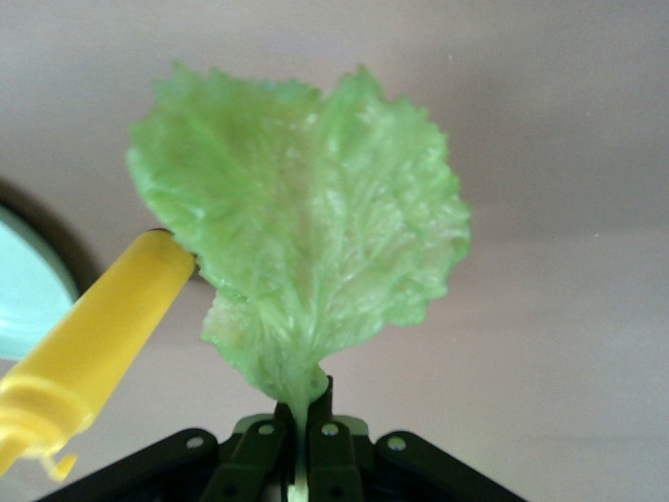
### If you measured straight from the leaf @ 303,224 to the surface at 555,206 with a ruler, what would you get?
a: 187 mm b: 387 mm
a: 187 mm

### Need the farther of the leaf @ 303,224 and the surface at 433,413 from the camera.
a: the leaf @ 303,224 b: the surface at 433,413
b: the surface at 433,413

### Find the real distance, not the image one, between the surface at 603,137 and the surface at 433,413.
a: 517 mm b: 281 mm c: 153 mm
b: 281 mm

